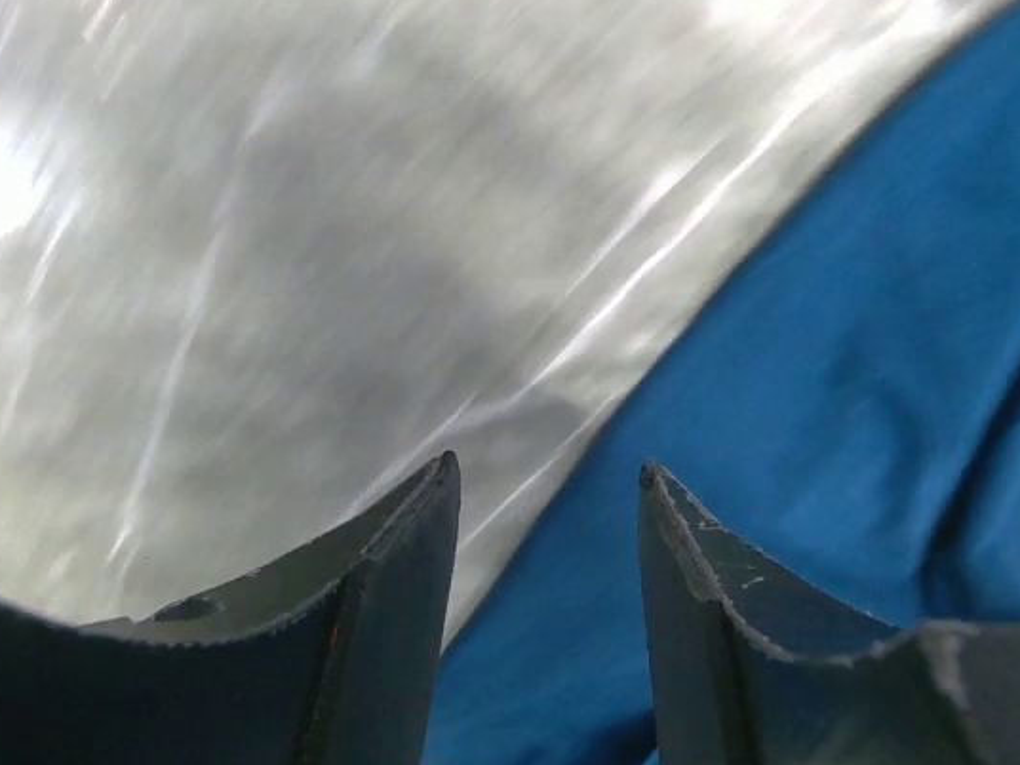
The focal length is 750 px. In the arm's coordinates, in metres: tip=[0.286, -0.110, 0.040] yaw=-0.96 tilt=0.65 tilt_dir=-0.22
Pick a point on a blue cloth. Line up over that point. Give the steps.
Blue cloth: at (937, 379)
Going straight down, the gripper lands at: (490, 414)
Error right in the image ≈ 0.134 m
Error up in the image ≈ -0.012 m, after correcting for the viewing angle (in raw pixels, the point is above the landing spot)
Image right, in the arm's axes = (cos(yaw), sin(yaw)) = (cos(-0.96), sin(-0.96)) = (0.574, -0.819)
Image up, in the arm's axes = (-sin(yaw), cos(yaw)) = (0.819, 0.574)
Move = error right · image right + error up · image up = 0.134 · (0.574, -0.819) + (-0.012) · (0.819, 0.574) = (0.067, -0.117) m
New position = tip + move = (0.286, -0.110) + (0.067, -0.117) = (0.353, -0.227) m
Distance to move = √(0.067² + (-0.117)²) = 0.135 m
Lined up already (within 0.02 m)? 0.135 ≥ 0.02, so no
